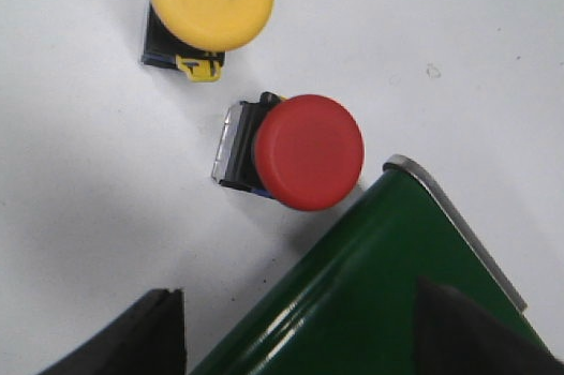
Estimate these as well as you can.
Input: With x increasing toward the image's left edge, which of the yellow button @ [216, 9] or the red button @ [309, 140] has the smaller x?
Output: the red button
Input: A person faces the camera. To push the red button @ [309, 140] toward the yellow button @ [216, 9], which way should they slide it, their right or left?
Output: right
